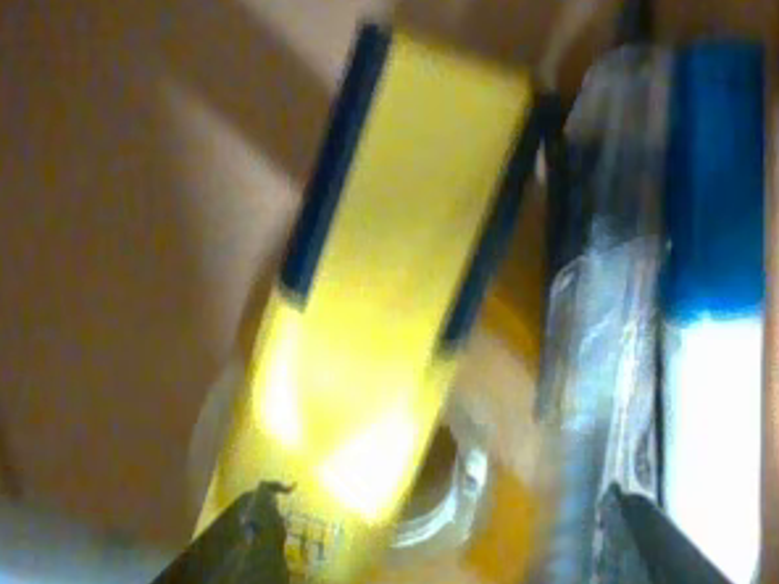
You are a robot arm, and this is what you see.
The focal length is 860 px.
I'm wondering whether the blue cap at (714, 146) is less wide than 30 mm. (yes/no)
yes
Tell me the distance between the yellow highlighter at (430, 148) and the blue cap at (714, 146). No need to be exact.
42 mm
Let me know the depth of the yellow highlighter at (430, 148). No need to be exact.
93 mm
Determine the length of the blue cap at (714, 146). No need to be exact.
37 mm
